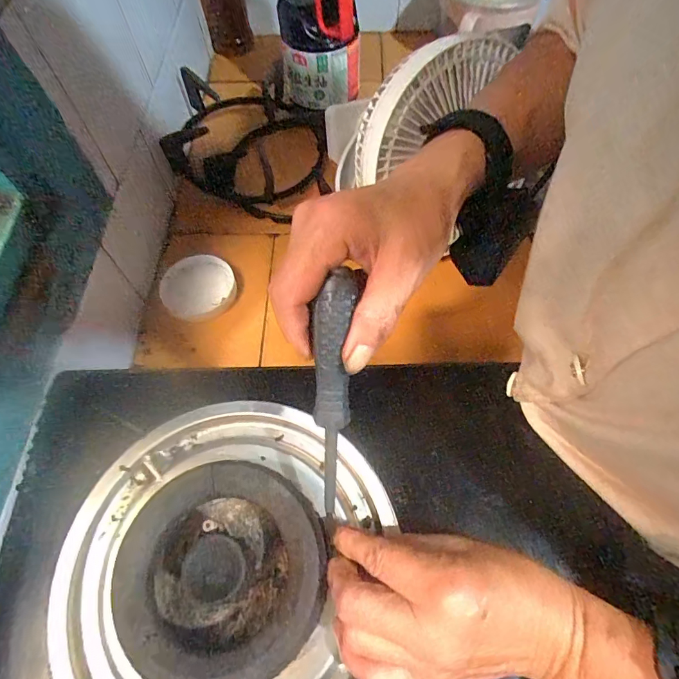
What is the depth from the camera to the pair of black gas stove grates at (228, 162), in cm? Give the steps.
Edge pixels: (159, 139), (331, 190)
Actual span parallel to the image plane ≈ 22.2 cm
Apparent span = √((331 − 159)² + (190 − 139)²) = 179 px
Focal length ≈ 430 px
Distance from the camera = focal length × actual span ÷ apparent span = 430 × 22.2 ÷ 179 = 53.3 cm
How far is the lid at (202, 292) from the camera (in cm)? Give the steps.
Edge pixels: (158, 288), (237, 287)
Actual span parallel to the image plane ≈ 8.5 cm
Apparent span = √((237 − 158)² + (288 − 287)²) = 79 px
Distance from the camera = focal length × actual span ÷ apparent span = 430 × 8.5 ÷ 79 = 46.3 cm
